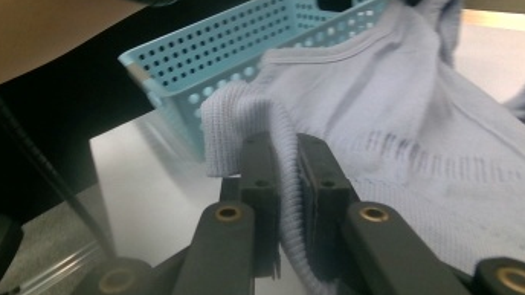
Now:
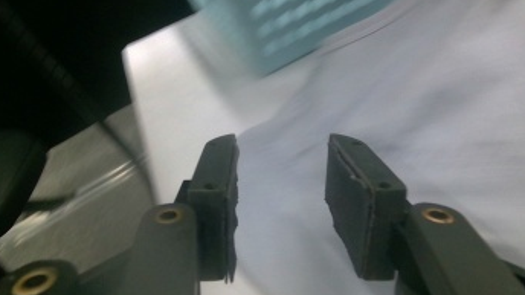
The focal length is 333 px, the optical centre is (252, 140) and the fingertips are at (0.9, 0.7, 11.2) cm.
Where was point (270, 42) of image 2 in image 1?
[208, 135]
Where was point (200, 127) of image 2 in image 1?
[156, 202]
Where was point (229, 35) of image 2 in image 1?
[179, 129]
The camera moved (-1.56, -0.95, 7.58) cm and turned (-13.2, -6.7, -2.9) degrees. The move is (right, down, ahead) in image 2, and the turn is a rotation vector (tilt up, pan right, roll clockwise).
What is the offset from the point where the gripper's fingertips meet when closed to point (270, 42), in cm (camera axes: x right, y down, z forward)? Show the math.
Same point in image 1: (208, 135)
Lens distortion: small
Without the rotation = (208, 135) rotated by (13.2, 6.7, 2.9) degrees = (249, 56)
Shift in x = 249 - 270 = -21 px
Pixels from centre = 249 - 252 = -3 px
Depth = (focal length * move right - pixels from centre * move ahead) / shift = (333 * (-1.56) - (-3) * 7.58) / (-21) = (-519.48 - (-22.74)) / (-21) = -496.74 / (-21) = 23.7 cm
Right of the camera = (x - centre x) * depth / focal length = (270 - 252) * 23.7 / 333 = 1.3 cm
Down from the camera = (y - centre y) * depth / focal length = (42 - 140) * 23.7 / 333 = -7.0 cm
From the fingertips = (right, down, depth) - fingertips = (1.3, -7.0, 23.7) - (0.9, 0.7, 11.2) = (0.4, -7.7, 12.5) cm
Between the fingers? no
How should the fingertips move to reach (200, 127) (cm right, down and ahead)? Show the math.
Same point in image 1: (156, 202)
Lens distortion: small
Without the rotation = (156, 202) rotated by (13.2, 6.7, 2.9) degrees = (197, 120)
Shift in y = 120 - 127 = -7 px, too small to triangulate
Depth by eye ~ 24.7 cm
Right of the camera = (x - centre x) * depth / focal length = (200 - 252) * 24.7 / 333 = -3.9 cm
Down from the camera = (y - centre y) * depth / focal length = (127 - 140) * 24.7 / 333 = -1.0 cm
From the fingertips = (right, down, depth) - fingertips = (-3.9, -1.0, 24.7) - (0.9, 0.7, 11.2) = (-4.8, -1.7, 13.5) cm
Between the fingers? no
